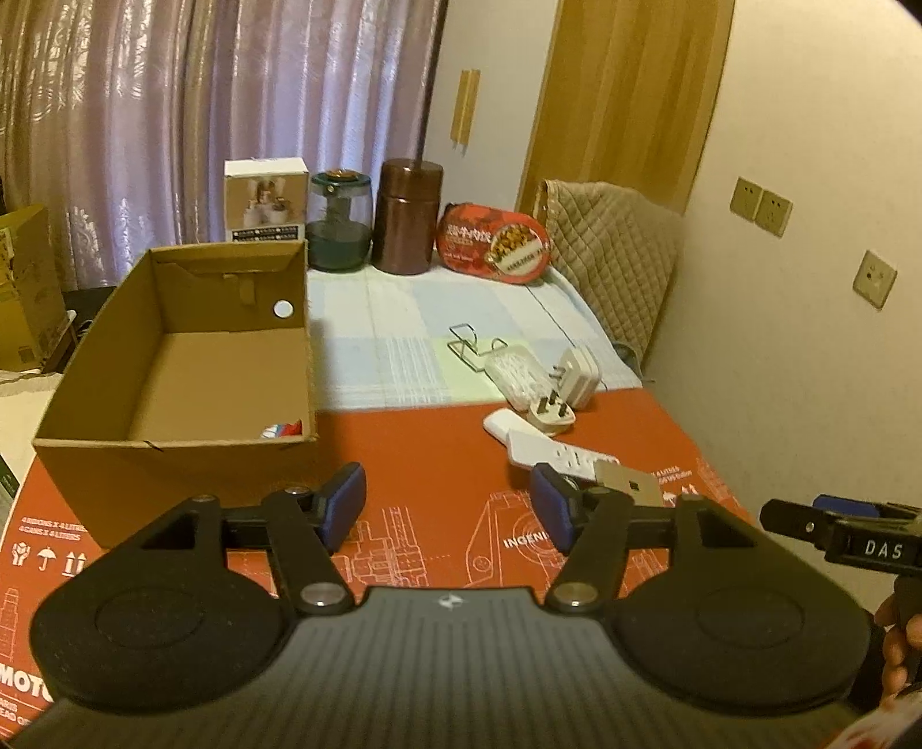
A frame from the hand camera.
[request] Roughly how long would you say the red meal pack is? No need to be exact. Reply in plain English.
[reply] Probably 210 mm.
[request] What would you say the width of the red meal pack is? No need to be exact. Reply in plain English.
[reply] About 128 mm across.
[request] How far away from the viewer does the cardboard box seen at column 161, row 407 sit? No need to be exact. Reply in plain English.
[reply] The cardboard box seen at column 161, row 407 sits about 403 mm away.
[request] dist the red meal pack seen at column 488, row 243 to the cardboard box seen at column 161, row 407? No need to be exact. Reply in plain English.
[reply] Estimated: 600 mm.
